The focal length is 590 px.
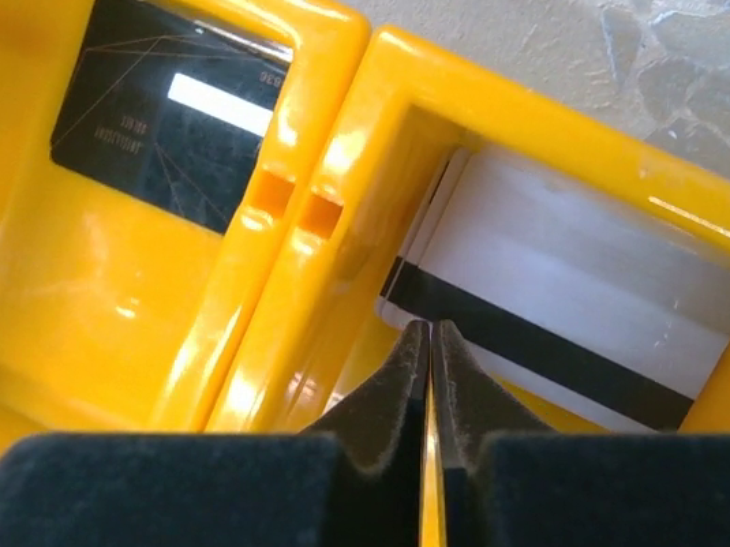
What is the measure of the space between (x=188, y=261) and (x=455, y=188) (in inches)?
3.47

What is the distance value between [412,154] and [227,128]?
8.2 centimetres

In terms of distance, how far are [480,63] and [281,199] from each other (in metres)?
0.094

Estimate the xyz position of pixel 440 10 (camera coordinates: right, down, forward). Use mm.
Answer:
(22, -76, 170)

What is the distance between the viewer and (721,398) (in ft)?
0.464

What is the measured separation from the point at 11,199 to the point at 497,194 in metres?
0.155

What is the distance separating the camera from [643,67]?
0.160m

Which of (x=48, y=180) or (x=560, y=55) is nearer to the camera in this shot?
(x=560, y=55)

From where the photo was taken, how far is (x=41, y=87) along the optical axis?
0.192 metres

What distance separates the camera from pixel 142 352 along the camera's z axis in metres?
0.202

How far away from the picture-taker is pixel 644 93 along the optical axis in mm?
160

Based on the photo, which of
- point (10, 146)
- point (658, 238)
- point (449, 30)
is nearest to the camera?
point (658, 238)

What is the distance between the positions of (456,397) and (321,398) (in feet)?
0.246

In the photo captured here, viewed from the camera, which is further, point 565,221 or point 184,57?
point 184,57

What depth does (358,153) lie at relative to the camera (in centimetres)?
10.1

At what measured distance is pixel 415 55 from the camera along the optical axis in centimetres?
9.7

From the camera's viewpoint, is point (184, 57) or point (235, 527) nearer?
point (235, 527)

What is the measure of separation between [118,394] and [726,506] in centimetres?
20.5

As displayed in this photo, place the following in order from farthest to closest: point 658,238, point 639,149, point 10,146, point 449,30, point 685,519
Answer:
point 10,146, point 449,30, point 658,238, point 639,149, point 685,519

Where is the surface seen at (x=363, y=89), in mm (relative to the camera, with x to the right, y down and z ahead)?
(0, -31, 99)

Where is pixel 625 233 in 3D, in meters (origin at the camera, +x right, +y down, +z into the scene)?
(0.069, -0.011, 0.150)

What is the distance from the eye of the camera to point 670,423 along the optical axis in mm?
154

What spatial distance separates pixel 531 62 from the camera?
166 millimetres
